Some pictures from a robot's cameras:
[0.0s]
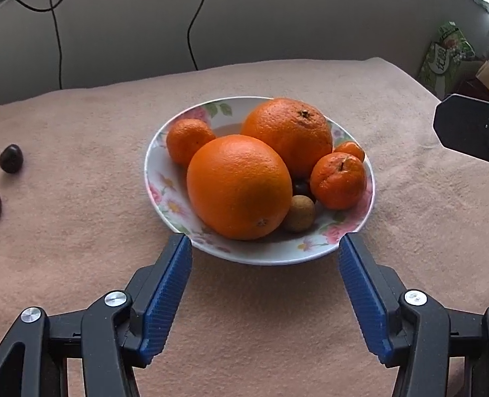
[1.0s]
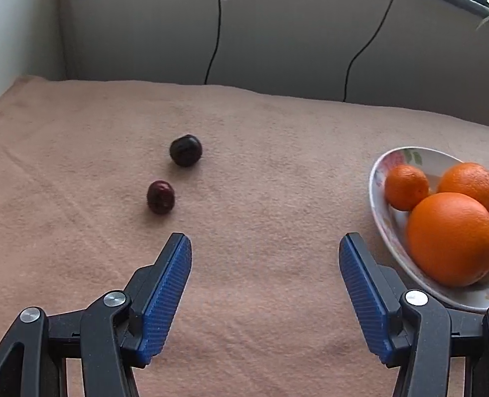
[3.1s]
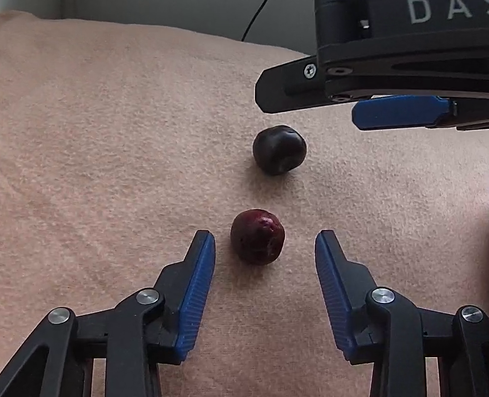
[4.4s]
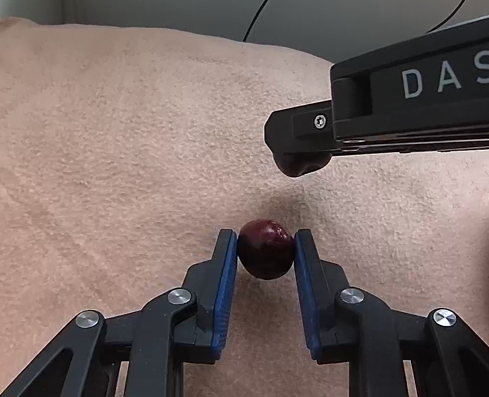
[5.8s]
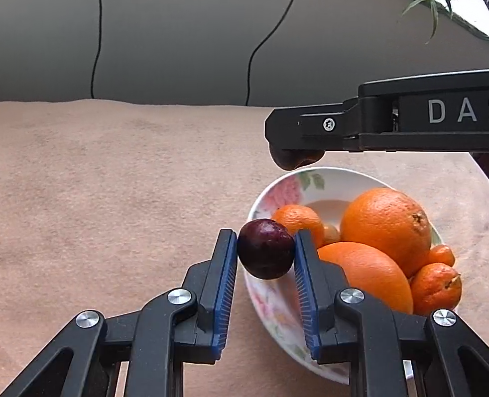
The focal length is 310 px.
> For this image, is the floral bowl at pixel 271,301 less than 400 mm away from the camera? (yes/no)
yes
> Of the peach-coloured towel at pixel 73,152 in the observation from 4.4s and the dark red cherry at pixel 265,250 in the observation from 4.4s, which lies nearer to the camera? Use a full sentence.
Comparing the peach-coloured towel at pixel 73,152 in the observation from 4.4s and the dark red cherry at pixel 265,250 in the observation from 4.4s, the smaller distance from the camera belongs to the dark red cherry.
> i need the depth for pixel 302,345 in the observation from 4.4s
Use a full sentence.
Seen from the camera, pixel 302,345 in the observation from 4.4s lies at a depth of 122 mm.
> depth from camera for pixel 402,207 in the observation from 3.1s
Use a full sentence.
Seen from the camera, pixel 402,207 in the observation from 3.1s lies at a depth of 181 mm.
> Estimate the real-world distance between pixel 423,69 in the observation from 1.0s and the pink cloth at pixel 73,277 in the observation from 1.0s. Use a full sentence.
distance from pixel 423,69 in the observation from 1.0s to the pink cloth at pixel 73,277 in the observation from 1.0s is roughly 613 mm
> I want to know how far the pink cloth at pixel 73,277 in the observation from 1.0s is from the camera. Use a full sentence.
The depth at the pink cloth at pixel 73,277 in the observation from 1.0s is 177 mm.
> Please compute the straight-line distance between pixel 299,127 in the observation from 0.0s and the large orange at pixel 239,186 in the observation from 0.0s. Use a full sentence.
Going straight from pixel 299,127 in the observation from 0.0s to the large orange at pixel 239,186 in the observation from 0.0s covers 78 mm.
